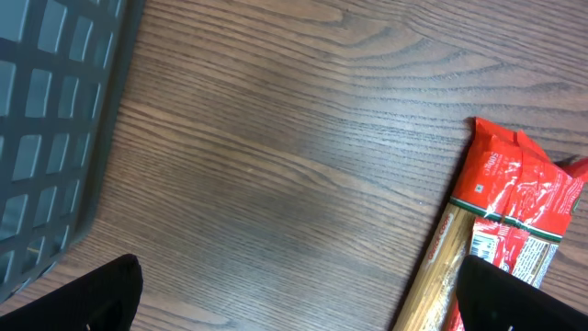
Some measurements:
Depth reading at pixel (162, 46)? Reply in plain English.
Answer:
The distance between the lens and pixel (162, 46) is 24.8cm.
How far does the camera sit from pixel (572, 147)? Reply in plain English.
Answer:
From the look of it, pixel (572, 147) is 23.7cm from the camera.
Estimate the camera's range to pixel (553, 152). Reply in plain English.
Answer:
Pixel (553, 152) lies at roughly 23.9cm from the camera.
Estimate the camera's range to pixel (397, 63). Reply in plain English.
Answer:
The camera is separated from pixel (397, 63) by 23.9cm.
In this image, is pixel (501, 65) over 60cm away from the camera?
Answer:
no
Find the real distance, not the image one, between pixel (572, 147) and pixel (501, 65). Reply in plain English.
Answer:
Measured point to point, pixel (572, 147) and pixel (501, 65) are 8.8cm apart.
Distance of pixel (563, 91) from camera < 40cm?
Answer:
yes
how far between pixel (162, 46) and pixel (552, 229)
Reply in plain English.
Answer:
A string stretched from pixel (162, 46) to pixel (552, 229) would measure 32.9cm.
